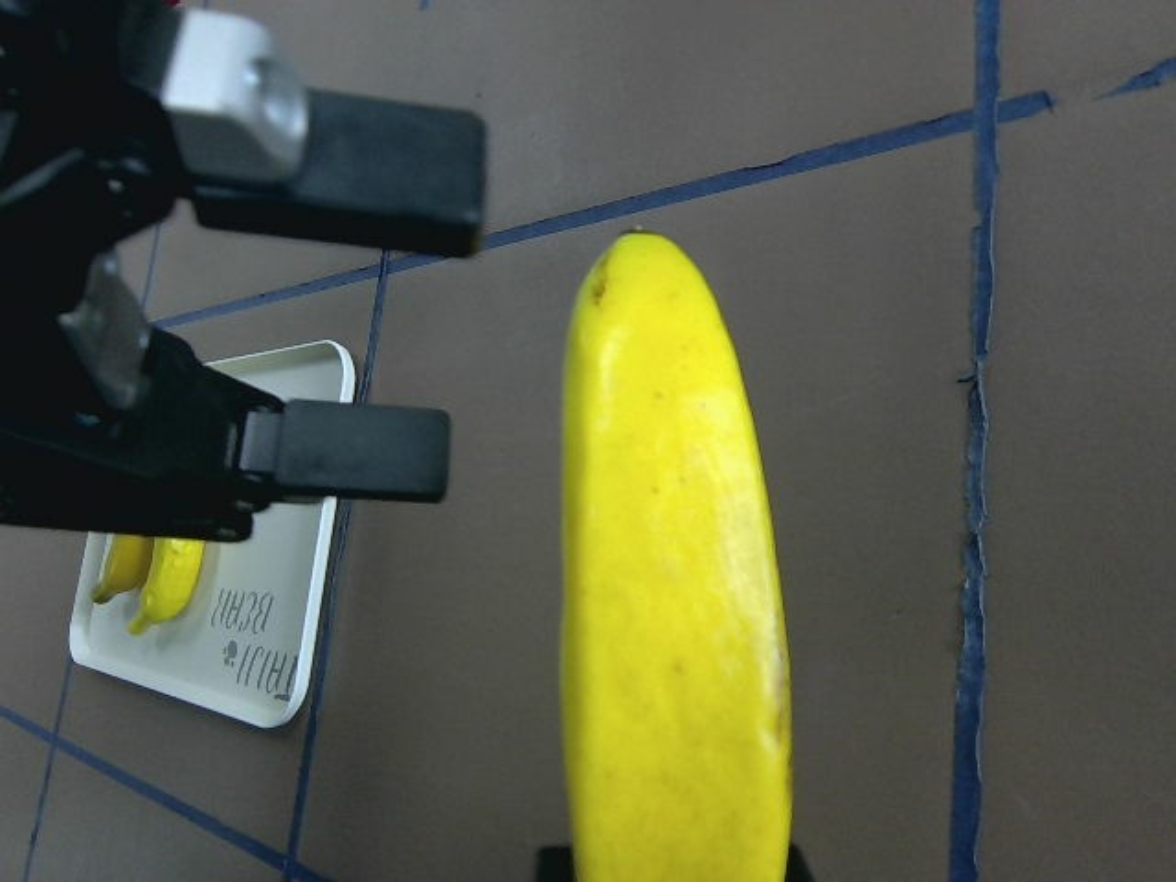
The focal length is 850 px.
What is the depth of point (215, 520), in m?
0.243
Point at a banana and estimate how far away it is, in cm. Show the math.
Location: (675, 680)
Opposite edges: (565, 556), (774, 556)
Apparent size = 774 - 565 = 209 px
Real size ≈ 3.0 cm
Distance = focal length · real size / apparent size = 850 · 3.0 / 209 = 12.2 cm
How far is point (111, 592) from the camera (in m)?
0.715
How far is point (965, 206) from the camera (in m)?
0.346
